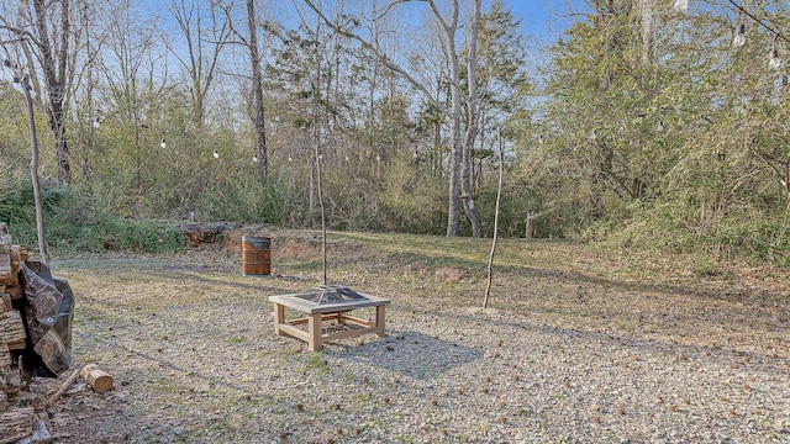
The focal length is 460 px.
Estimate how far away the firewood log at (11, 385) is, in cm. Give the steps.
Edges: (10, 369), (10, 400)
True span ≈ 16.6 cm
Span in pixels = 400 − 369 = 31 px
Depth = focal length × true span / span in pixels = 460 × 16.6 / 31 = 246.3 cm
